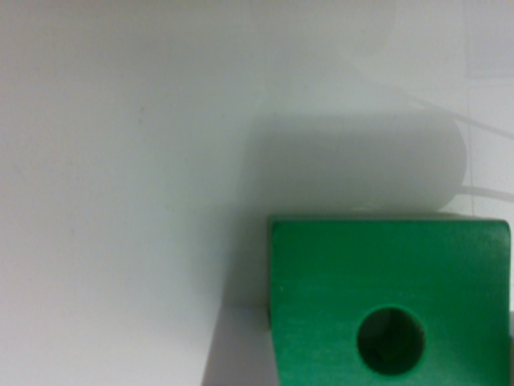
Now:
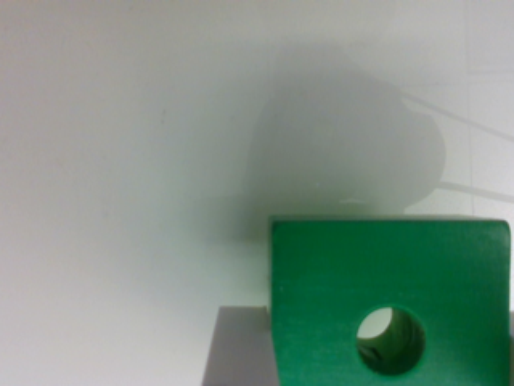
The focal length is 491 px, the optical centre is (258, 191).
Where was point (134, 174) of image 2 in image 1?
[113, 177]
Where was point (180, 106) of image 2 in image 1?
[168, 97]
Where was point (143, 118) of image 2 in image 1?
[124, 110]
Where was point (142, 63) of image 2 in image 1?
[123, 46]
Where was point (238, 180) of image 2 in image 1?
[236, 184]
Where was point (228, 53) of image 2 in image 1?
[225, 35]
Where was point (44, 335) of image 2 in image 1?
[7, 365]
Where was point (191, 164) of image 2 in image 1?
[181, 165]
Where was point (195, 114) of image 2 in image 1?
[185, 107]
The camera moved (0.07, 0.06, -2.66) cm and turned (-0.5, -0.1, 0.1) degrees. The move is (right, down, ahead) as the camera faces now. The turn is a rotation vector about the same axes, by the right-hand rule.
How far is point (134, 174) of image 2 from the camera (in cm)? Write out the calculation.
Match in image 1: (113, 177)
Lens distortion: small
Without the rotation = (113, 177) rotated by (0.5, 0.1, -0.1) degrees = (114, 173)
Disparity in x = 114 - 134 = -20 px
Pixels from centre = 114 - 258 = -144 px
Depth = (focal length · move right - pixels from centre · move ahead) / disparity = (491 · 0.07 - (-144) · (-2.66)) / (-20) = (34.37 - 383.04) / (-20) = -348.67 / (-20) = 17.4 cm
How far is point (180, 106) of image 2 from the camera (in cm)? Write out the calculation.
Match in image 1: (168, 97)
Lens distortion: small
Without the rotation = (168, 97) rotated by (0.5, 0.1, -0.1) degrees = (169, 93)
Disparity in y = 93 - 106 = -13 px
Pixels from centre = 93 - 191 = -98 px
Depth = (focal length · move down - pixels from centre · move ahead) / disparity = (491 · 0.06 - (-98) · (-2.66)) / (-13) = (29.46 - 260.68) / (-13) = -231.22 / (-13) = 17.8 cm
